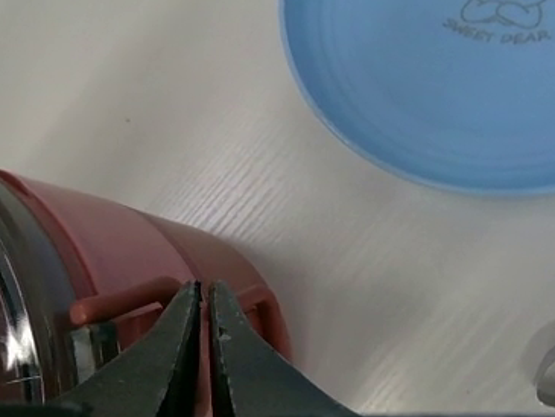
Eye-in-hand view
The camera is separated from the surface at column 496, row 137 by 26.8 centimetres.
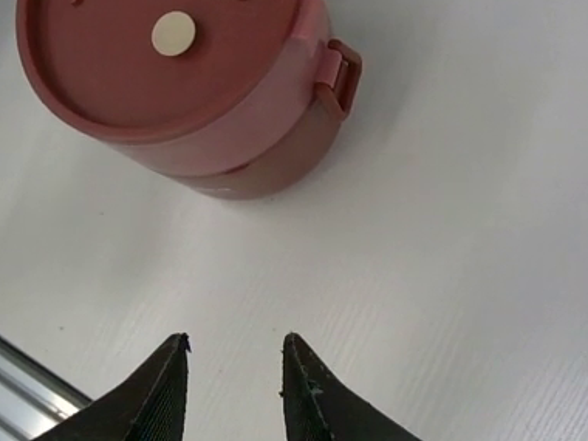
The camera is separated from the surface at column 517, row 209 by 38.7 centimetres.
